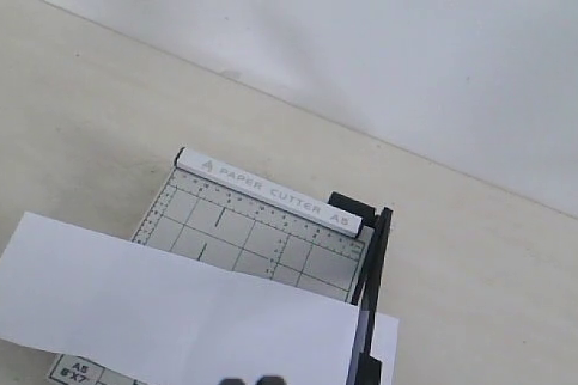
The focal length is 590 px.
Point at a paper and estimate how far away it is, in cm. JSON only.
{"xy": [178, 323], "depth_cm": 43.1}
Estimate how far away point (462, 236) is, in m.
0.558
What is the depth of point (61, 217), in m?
0.503
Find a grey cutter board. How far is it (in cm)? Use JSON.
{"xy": [200, 220], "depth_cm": 48.0}
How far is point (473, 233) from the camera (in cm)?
56.2
